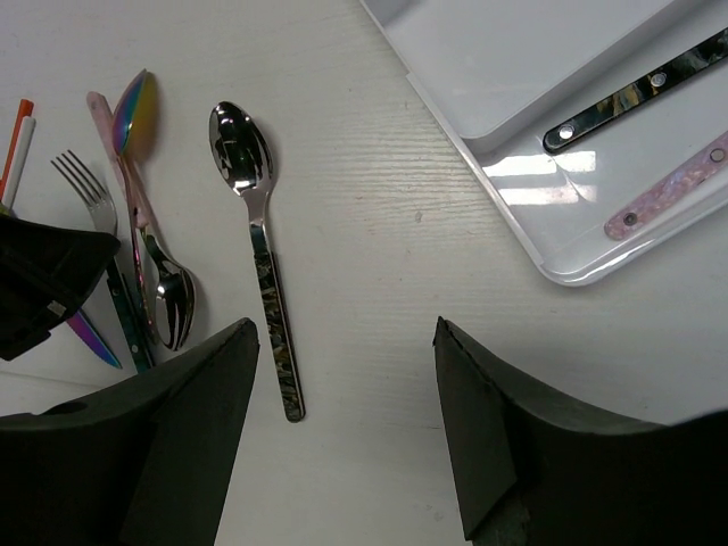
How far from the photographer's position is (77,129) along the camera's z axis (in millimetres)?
354

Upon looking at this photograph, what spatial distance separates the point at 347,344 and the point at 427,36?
191mm

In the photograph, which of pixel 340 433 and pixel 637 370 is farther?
pixel 340 433

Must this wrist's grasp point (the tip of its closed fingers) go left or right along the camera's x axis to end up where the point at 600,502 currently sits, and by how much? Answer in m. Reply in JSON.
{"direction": "right", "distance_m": 0.035}

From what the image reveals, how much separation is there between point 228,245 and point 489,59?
0.204 m

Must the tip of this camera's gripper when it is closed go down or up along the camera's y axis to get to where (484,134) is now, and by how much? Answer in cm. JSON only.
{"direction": "up", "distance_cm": 9.3}

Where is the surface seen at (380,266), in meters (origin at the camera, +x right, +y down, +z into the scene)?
(0.010, -0.008, 0.278)

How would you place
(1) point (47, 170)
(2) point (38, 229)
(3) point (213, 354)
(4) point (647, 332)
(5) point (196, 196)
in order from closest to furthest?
(3) point (213, 354), (4) point (647, 332), (2) point (38, 229), (5) point (196, 196), (1) point (47, 170)

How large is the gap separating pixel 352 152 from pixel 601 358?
188 mm

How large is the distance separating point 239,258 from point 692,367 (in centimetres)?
27.6

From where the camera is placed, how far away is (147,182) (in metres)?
0.334

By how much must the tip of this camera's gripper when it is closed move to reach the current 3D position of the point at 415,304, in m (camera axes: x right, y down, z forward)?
(0.038, -0.002, 0.123)

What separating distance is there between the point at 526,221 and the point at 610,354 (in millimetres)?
85

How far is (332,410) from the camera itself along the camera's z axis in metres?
0.294

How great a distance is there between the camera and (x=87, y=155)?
353 millimetres

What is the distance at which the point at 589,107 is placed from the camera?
0.750ft

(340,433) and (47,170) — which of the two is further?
(47,170)

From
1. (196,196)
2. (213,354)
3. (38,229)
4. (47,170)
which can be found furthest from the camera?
(47,170)

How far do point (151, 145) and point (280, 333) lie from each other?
17.5 centimetres

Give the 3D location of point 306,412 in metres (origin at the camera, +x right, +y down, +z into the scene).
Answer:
(-0.039, 0.089, 0.301)

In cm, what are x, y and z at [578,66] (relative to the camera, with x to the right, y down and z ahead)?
(10.7, -10.6, 22.0)

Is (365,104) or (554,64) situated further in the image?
(365,104)

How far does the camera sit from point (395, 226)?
27.4cm

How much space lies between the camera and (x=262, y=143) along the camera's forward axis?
11.23 inches

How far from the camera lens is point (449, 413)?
4.91 inches

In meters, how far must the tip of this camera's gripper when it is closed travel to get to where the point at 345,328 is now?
0.140

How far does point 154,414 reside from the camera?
0.077 metres
